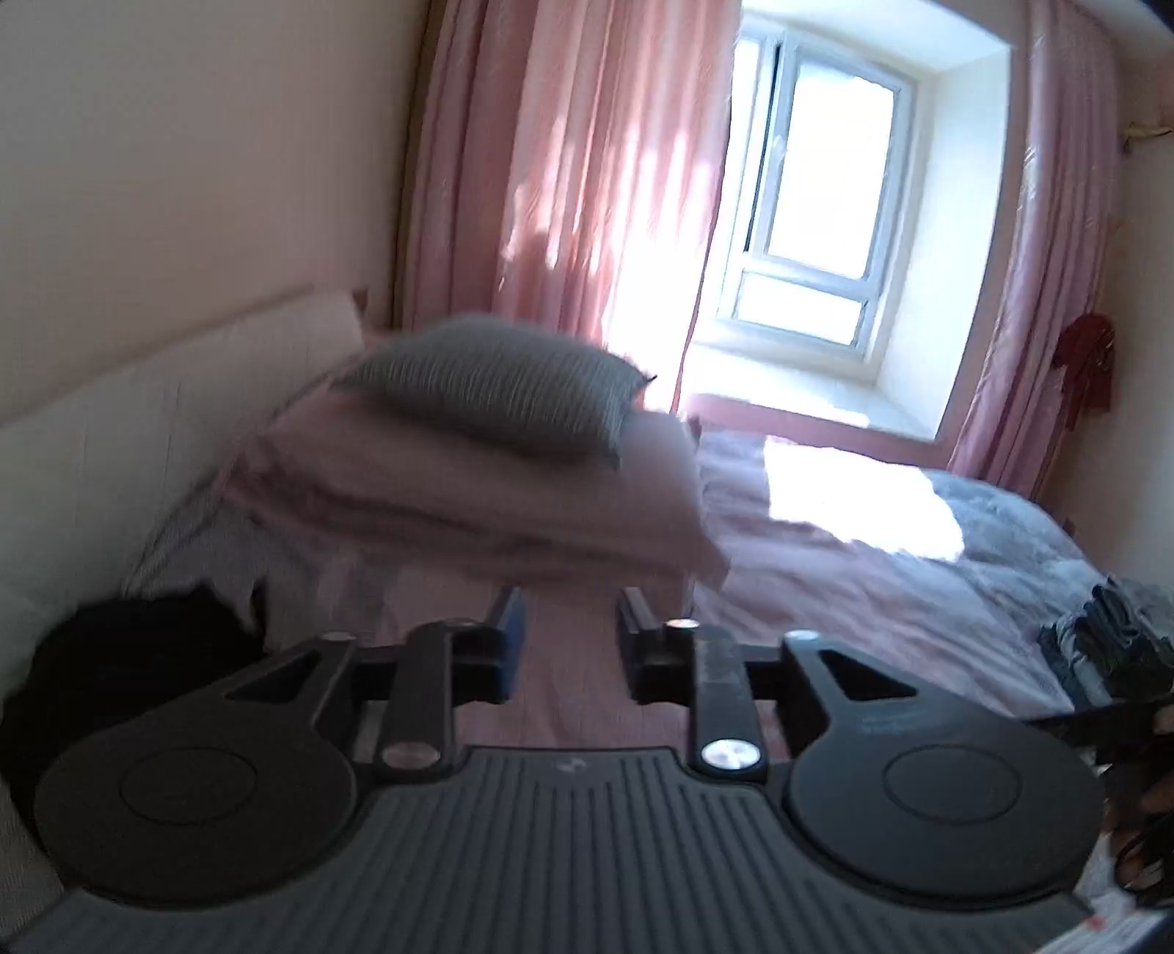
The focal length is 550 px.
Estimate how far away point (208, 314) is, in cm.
90.0
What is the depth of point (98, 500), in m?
0.518
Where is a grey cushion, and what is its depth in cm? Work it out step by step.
Location: (491, 379)
Edges: (380, 346), (626, 417)
Size in pixels = sqrt((626 - 380)^2 + (417 - 346)^2) = 256 px
True size ≈ 36.8 cm
Depth = focal length * true size / size in pixels = 550 * 36.8 / 256 = 79.1 cm
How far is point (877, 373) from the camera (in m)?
2.312
